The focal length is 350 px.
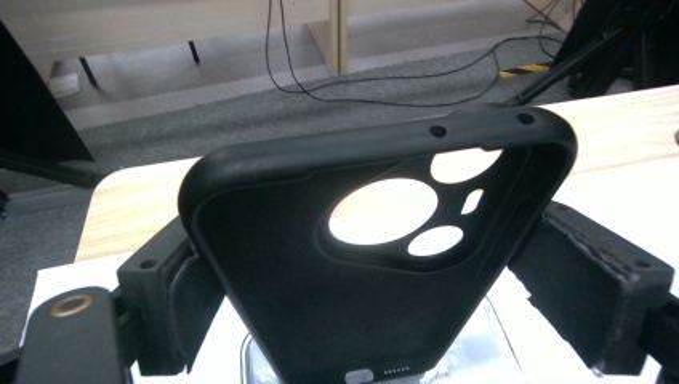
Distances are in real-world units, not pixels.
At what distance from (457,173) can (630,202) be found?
0.415ft

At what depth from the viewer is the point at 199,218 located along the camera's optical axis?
6.3cm

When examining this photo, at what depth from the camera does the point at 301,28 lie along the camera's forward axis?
5.606ft

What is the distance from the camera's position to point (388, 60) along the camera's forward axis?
157.2 centimetres

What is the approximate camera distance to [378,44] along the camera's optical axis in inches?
64.76

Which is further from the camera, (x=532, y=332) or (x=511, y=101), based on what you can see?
(x=511, y=101)

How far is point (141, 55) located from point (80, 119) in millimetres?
444

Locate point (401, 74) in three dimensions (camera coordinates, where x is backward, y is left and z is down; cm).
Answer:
(-151.0, -26.4, -51.1)

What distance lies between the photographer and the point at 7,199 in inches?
44.43

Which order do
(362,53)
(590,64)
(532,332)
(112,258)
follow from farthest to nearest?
1. (362,53)
2. (590,64)
3. (112,258)
4. (532,332)

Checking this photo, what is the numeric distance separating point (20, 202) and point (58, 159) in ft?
0.830

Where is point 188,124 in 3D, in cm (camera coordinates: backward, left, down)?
(-134.2, 59.0, -26.3)

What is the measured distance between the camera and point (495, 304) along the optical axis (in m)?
0.212

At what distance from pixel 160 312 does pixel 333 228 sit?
18.3 cm

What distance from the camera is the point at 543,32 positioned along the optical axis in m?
1.699

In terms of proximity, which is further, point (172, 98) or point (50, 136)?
point (172, 98)

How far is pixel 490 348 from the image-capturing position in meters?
0.196
